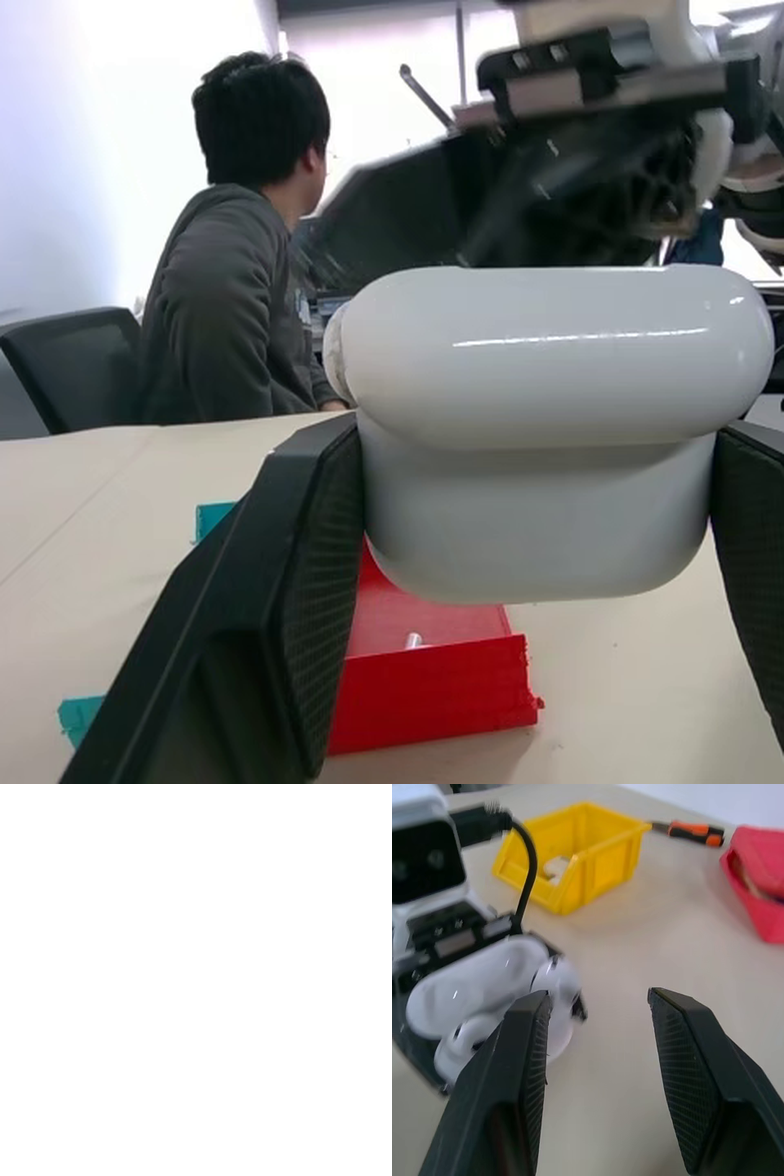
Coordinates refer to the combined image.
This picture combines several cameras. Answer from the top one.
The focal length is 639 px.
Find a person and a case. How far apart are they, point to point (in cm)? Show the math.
Person: pixel (241, 278), depth ≈ 85.4 cm
Case: pixel (542, 425), depth ≈ 7.9 cm
Difference in the image plane ≈ 37.1 cm
Depth difference = 85.4 - 7.9 = 77.5 cm
Distance = √(difference in the image plane² + depth difference²) = √(37.1² + 77.5²) = 85.9 cm
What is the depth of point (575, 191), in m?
0.142
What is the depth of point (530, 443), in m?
0.082
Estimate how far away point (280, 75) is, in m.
0.919
